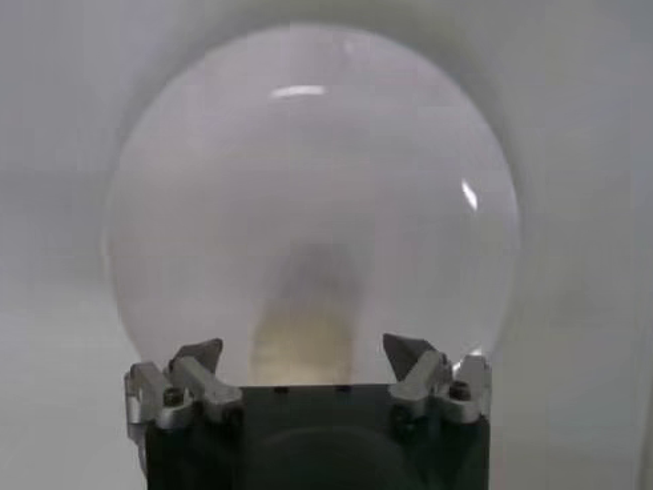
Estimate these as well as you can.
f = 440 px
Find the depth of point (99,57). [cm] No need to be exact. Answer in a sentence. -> The distance between the lens and point (99,57) is 32 centimeters.
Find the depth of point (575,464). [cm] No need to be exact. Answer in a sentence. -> The distance between the lens and point (575,464) is 41 centimeters.
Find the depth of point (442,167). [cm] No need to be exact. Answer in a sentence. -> The distance between the lens and point (442,167) is 37 centimeters.
